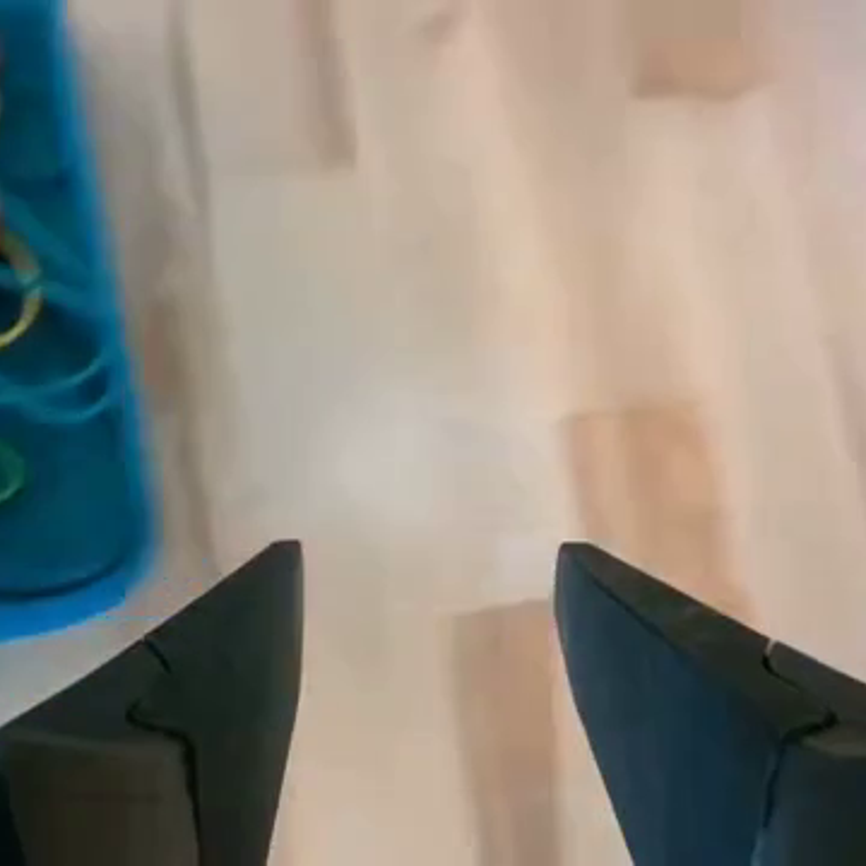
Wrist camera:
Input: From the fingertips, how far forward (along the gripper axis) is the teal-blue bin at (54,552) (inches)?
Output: Around 3.1 inches to go.
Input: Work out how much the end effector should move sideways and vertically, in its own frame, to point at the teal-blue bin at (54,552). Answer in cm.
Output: Go 8.9 centimetres left and 3.9 centimetres down.
